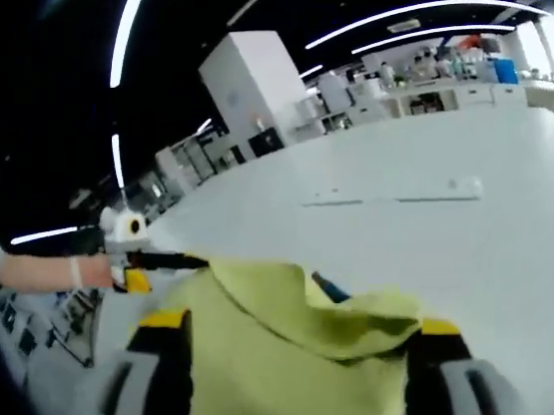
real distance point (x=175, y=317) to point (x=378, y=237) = 8 inches
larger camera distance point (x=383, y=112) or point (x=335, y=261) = Point (x=383, y=112)
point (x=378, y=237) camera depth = 8 inches
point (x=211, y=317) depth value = 8 inches
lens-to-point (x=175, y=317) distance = 3 inches
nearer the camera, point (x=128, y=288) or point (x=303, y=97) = Point (x=128, y=288)
